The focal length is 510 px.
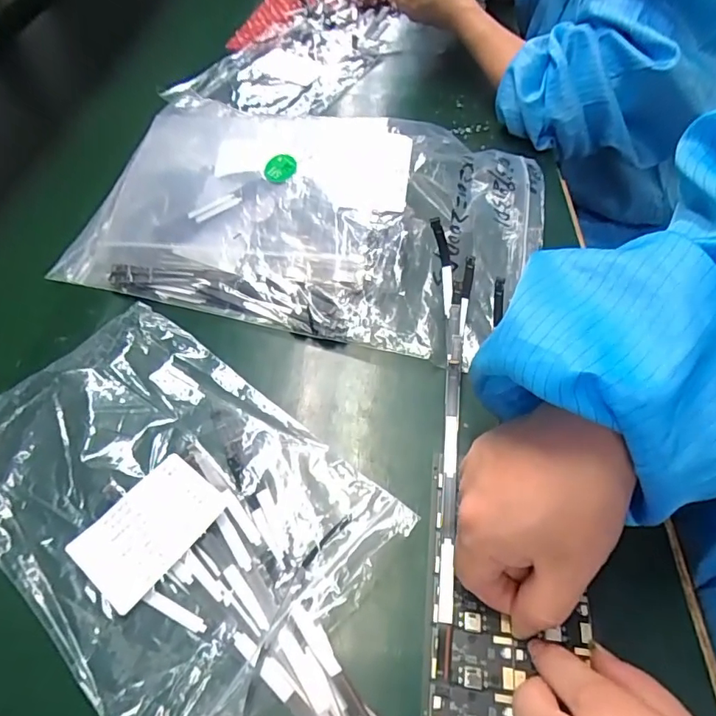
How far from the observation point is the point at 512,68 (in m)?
0.443

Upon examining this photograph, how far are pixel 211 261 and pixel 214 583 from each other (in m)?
0.219

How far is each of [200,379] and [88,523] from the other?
3.95 inches

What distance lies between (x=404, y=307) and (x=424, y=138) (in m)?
0.157

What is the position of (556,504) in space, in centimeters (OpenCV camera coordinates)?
(7.9, 5.8, 20.1)

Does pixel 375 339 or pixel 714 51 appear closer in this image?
pixel 375 339

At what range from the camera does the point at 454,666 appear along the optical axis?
227mm

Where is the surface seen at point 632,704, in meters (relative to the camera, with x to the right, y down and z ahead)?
(0.099, 0.125, 0.183)

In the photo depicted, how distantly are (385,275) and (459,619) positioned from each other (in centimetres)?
22.0

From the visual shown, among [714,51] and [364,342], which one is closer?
[364,342]

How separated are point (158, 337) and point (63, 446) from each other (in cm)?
8.4

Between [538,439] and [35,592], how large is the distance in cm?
25.1

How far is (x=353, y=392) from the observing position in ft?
1.050

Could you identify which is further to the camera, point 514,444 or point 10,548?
point 10,548

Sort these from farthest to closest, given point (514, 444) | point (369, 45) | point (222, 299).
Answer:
point (369, 45), point (222, 299), point (514, 444)

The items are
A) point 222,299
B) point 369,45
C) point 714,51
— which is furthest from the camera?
point 369,45

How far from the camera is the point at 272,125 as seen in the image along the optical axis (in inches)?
15.37

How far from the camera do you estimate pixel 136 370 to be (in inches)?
12.49

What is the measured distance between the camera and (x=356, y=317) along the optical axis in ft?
1.111

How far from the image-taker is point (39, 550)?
0.259m

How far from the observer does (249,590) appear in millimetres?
248

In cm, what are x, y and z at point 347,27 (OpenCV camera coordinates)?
(-1.4, -41.8, 64.2)

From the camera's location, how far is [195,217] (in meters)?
0.378
